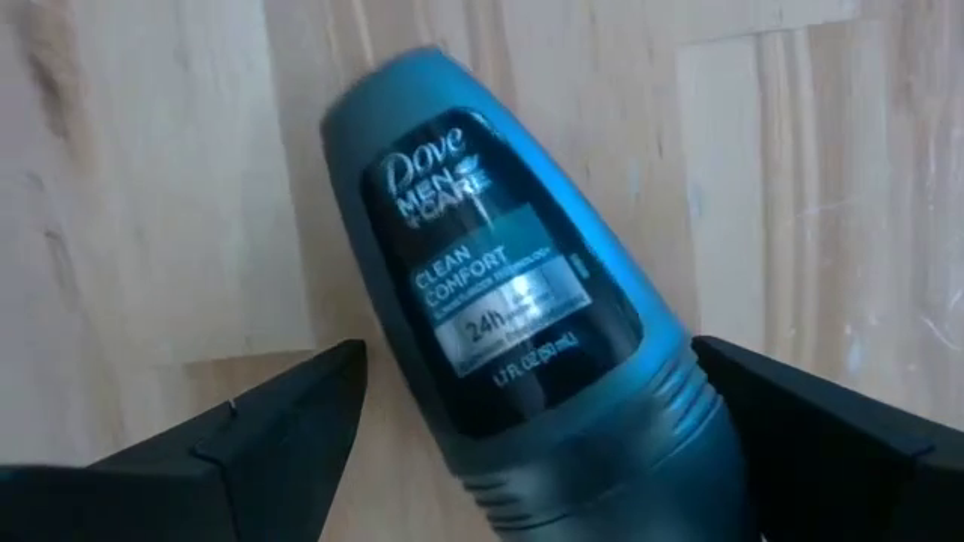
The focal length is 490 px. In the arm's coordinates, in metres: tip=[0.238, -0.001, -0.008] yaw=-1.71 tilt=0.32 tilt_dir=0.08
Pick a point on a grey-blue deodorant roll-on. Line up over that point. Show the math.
Grey-blue deodorant roll-on: pixel (518, 294)
Spot straight below the gripper: (539, 354)
Offset right in the picture ≈ -0.003 m
Offset up in the picture ≈ 0.018 m
Picture right, in the arm's axes = (cos(yaw), sin(yaw)) = (cos(-1.71), sin(-1.71)) = (-0.139, -0.990)
Picture up, in the arm's axes = (-sin(yaw), cos(yaw)) = (0.990, -0.139)
Move = offset right × picture right + offset up × picture up = -0.003 × (-0.139, -0.990) + 0.018 × (0.990, -0.139) = (0.018, 0.000) m
Goal = tip + move = (0.238, -0.001) + (0.018, 0.000) = (0.256, -0.001) m
Distance to move = √(0.018² + 0.000²) = 0.018 m
Lined up already (within 0.02 m)? 0.018 < 0.02, so yes
